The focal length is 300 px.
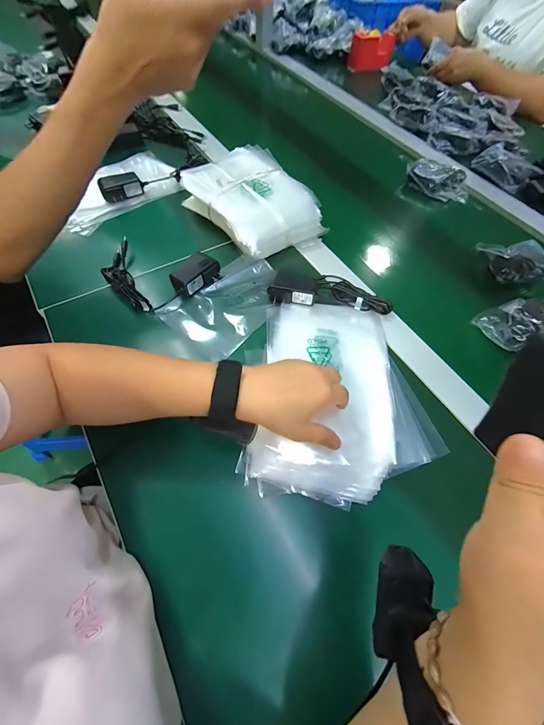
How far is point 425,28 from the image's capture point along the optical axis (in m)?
0.966

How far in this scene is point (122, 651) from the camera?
0.620 ft

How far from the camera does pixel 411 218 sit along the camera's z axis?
1015mm

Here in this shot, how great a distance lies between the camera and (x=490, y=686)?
0.132 metres

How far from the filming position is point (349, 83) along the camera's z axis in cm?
102.1

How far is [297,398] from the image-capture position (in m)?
0.278

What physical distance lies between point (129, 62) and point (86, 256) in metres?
0.310

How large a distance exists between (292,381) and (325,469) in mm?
118

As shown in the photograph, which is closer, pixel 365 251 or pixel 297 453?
pixel 297 453

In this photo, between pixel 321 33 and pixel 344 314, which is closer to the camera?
pixel 344 314

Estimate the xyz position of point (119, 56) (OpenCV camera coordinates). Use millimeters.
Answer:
(-149, -299, 291)

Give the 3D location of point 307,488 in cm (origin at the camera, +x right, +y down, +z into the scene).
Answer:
(3.9, 13.8, 32.8)

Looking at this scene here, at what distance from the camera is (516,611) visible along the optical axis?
11.9 centimetres

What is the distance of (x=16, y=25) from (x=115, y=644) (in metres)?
1.013

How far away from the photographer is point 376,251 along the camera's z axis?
1.086 meters

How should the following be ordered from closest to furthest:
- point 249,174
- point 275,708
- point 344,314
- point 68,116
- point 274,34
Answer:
1. point 275,708
2. point 68,116
3. point 344,314
4. point 249,174
5. point 274,34

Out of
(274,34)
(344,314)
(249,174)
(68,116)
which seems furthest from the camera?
(274,34)

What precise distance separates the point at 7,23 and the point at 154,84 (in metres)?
0.579

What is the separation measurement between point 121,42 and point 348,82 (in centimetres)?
106.1

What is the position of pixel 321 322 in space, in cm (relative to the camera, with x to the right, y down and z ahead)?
(7.2, -5.8, 43.3)

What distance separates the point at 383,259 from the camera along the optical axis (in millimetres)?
1108

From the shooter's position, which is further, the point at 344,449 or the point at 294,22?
the point at 294,22

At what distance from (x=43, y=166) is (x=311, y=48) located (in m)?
1.091
